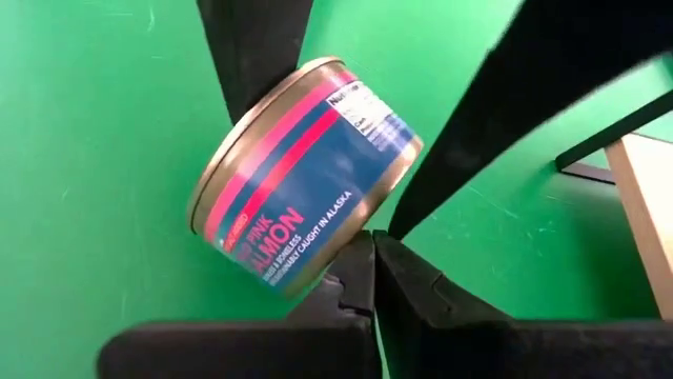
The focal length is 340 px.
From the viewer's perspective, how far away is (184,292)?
0.487ft

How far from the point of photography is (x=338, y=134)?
10.0 centimetres

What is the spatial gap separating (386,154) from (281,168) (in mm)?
32

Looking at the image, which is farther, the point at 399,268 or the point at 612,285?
the point at 612,285

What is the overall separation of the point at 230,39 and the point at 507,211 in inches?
7.82

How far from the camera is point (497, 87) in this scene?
0.197 feet

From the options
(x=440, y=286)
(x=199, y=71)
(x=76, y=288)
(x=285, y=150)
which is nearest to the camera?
(x=440, y=286)

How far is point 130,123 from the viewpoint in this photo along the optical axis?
0.173 meters

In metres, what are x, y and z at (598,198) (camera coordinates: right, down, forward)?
(0.193, 0.007, 0.248)

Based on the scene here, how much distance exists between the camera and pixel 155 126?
0.176 meters

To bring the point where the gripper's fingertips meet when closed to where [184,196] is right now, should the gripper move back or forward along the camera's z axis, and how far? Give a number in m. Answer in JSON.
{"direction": "forward", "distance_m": 0.057}

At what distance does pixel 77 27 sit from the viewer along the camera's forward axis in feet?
0.617

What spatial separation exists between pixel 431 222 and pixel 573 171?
0.132 metres

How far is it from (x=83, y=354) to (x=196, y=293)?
0.044 metres

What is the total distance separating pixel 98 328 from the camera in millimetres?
134

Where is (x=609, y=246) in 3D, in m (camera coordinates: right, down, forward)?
(0.187, 0.040, 0.231)

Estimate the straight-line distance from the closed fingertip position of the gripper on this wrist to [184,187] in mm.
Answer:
105

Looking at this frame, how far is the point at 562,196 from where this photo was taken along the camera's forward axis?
23.9 centimetres

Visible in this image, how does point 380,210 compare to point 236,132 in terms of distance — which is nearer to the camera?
point 236,132

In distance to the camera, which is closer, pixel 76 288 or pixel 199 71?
pixel 76 288

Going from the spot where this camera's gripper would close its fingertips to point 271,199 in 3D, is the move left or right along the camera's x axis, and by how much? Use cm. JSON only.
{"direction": "left", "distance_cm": 2.9}

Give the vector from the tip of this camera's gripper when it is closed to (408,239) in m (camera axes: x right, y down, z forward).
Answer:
(0.030, 0.010, 0.082)

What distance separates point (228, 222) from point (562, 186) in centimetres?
24.0

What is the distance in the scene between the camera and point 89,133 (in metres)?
0.166

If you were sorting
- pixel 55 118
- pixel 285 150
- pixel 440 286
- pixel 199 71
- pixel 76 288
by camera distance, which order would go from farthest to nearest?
pixel 199 71
pixel 55 118
pixel 76 288
pixel 285 150
pixel 440 286

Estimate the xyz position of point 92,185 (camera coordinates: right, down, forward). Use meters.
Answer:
(-0.112, -0.001, 0.156)

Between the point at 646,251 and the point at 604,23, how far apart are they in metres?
0.200
